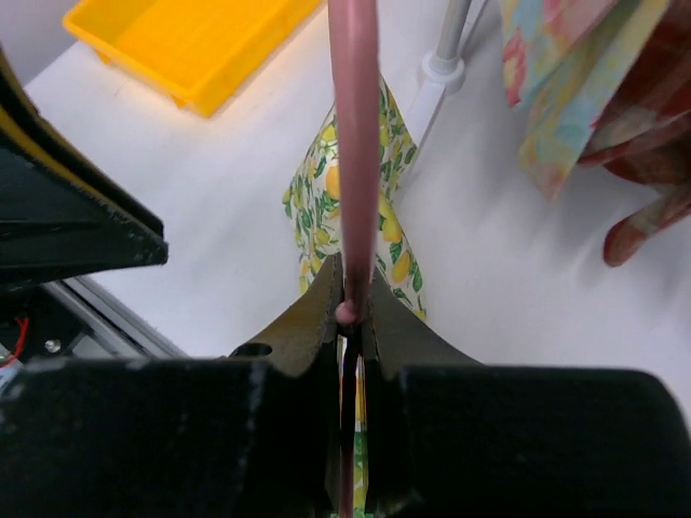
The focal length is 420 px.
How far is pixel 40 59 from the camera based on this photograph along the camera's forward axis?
2.000 ft

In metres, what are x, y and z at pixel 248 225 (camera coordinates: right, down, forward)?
(-0.132, -0.051, 0.534)

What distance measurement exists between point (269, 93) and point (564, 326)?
20.27 inches

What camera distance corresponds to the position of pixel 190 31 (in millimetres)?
662

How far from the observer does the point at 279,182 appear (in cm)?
55.8

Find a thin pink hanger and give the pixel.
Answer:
(353, 141)

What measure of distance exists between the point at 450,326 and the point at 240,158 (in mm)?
361

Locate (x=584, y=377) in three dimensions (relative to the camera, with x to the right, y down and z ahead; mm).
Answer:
(23, 11, 40)

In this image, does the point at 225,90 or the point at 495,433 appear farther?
the point at 225,90

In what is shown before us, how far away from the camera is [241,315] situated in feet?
1.58

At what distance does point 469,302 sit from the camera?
473 millimetres

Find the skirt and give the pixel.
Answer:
[309,216]

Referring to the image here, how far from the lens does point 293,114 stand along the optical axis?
0.61m

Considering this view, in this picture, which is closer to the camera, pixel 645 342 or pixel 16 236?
pixel 16 236

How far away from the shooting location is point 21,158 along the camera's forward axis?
0.522ft

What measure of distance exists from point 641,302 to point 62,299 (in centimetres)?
67.1

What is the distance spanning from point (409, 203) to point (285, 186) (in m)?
0.17

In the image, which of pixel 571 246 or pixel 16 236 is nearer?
pixel 16 236

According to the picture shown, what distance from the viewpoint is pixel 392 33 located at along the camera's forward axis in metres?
0.68
